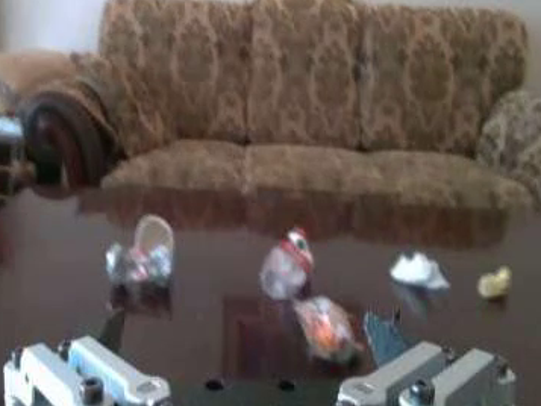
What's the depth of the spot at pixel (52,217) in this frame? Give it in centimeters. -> It's about 123.1 centimeters away.
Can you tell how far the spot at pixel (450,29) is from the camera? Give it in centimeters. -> Its depth is about 246.6 centimeters.
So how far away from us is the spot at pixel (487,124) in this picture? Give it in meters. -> 2.451 meters or so.
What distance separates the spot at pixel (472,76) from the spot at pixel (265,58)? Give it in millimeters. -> I'd say 989 millimeters.
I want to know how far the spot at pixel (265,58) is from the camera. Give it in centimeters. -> I'd say 245.6 centimeters.
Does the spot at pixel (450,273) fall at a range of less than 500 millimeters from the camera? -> no
